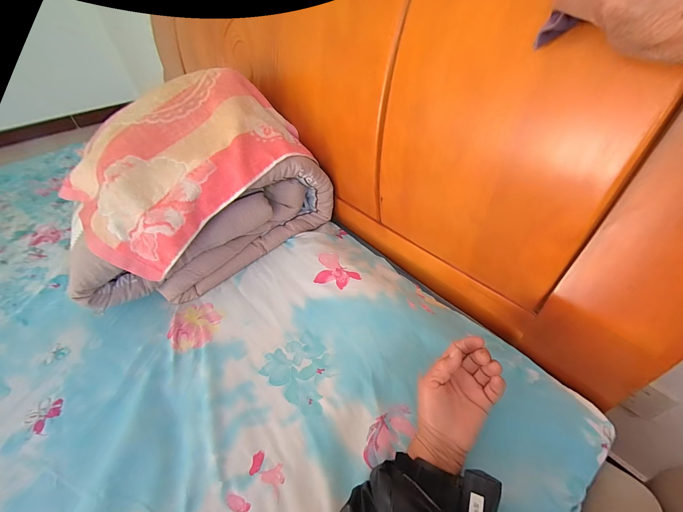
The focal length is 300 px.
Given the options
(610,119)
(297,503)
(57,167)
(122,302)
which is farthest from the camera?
(57,167)

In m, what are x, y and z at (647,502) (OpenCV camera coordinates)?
(0.388, 0.312, 0.382)

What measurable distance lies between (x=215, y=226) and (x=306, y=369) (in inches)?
12.12

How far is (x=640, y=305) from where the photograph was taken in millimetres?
343

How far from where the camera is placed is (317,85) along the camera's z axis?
57.1 centimetres

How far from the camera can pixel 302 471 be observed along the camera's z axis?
1.202 feet

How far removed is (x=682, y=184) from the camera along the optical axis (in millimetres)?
296

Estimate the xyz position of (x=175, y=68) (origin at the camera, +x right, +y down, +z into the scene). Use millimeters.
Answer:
(-740, -835, 1344)

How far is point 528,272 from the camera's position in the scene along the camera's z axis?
408 millimetres

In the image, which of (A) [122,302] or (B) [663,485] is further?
(A) [122,302]

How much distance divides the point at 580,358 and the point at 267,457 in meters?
0.44

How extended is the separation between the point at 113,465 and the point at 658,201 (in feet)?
2.27

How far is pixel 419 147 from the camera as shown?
442mm

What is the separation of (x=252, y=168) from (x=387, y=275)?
1.028 ft

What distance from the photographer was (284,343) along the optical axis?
479 millimetres

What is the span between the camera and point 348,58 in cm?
49.5

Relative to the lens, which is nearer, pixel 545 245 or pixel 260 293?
pixel 545 245

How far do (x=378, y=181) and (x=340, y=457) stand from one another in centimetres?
43.1

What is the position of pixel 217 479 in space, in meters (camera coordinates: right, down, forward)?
(-0.147, 0.264, 0.356)

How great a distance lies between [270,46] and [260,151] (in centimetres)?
28.4

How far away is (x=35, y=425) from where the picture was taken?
0.41 m

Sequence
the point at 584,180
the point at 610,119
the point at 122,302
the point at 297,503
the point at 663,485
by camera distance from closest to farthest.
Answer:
the point at 610,119 → the point at 584,180 → the point at 297,503 → the point at 663,485 → the point at 122,302

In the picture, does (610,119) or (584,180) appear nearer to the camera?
(610,119)
